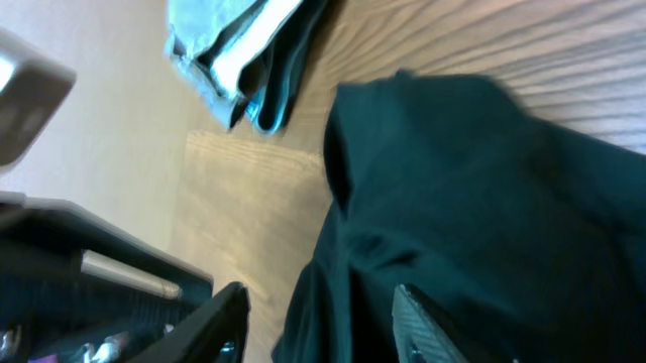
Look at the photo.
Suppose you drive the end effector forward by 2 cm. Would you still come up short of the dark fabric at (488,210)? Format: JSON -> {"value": true}
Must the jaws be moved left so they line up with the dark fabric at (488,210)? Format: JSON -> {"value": false}
